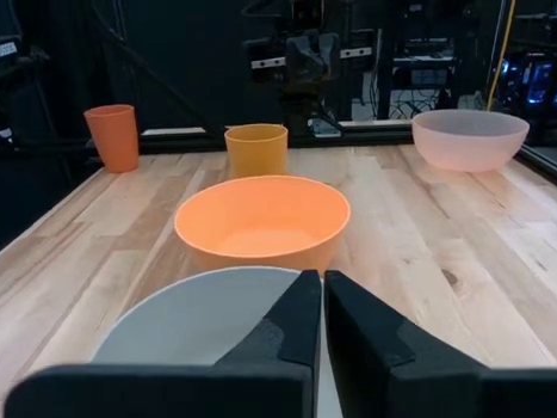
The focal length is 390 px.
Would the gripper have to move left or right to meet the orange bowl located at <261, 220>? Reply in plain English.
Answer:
Should be left.
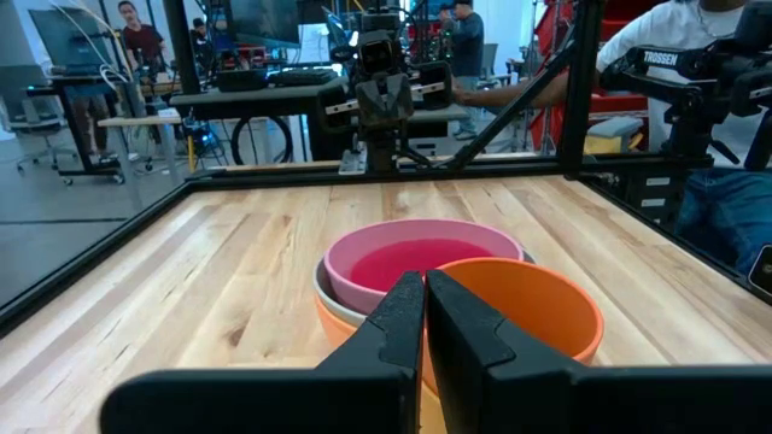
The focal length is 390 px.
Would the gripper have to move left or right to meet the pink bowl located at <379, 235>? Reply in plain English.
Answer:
Should be left.
